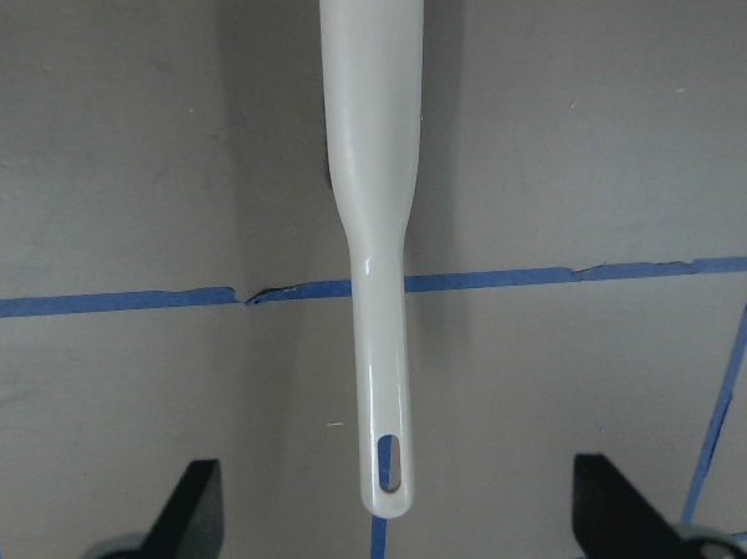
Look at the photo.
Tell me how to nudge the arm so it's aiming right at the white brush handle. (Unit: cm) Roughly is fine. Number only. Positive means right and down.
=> (0, -15)
